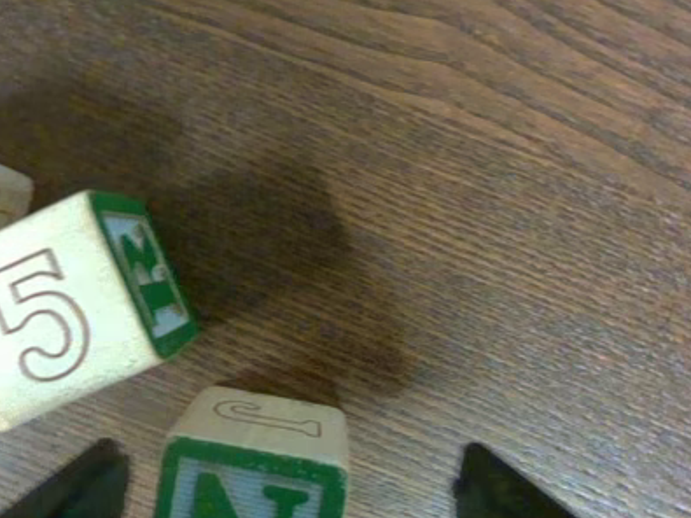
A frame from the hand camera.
Of the surface at 287,461 and the surface at 263,317, which has the smaller depth?

The surface at 287,461 is closer.

Which is closer to the camera if you compare the surface at 268,457 and the surface at 494,116?

Going with the surface at 268,457.

From this vantage point, how far off is the surface at 655,279?

The camera is 12.2 centimetres from the surface at 655,279.

